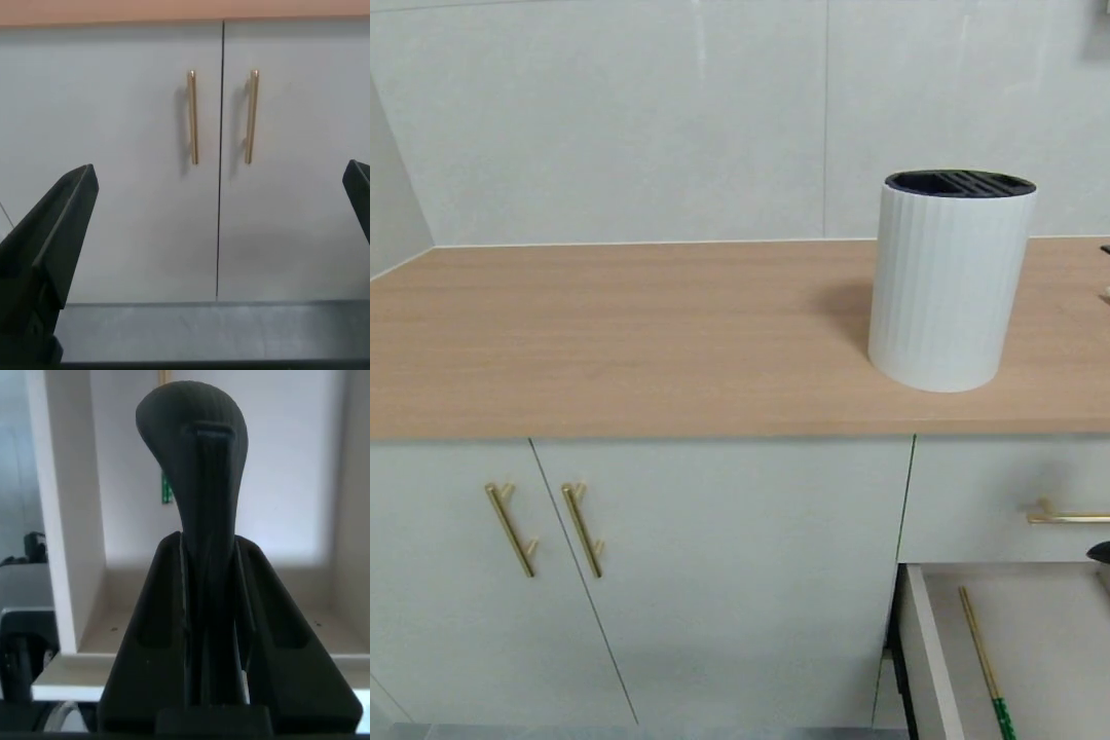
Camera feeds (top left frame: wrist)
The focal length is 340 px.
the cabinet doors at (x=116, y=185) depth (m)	0.581
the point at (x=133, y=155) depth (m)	0.537
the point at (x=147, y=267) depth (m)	0.743
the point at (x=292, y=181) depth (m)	0.563
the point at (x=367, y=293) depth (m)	0.792
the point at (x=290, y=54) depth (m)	0.418
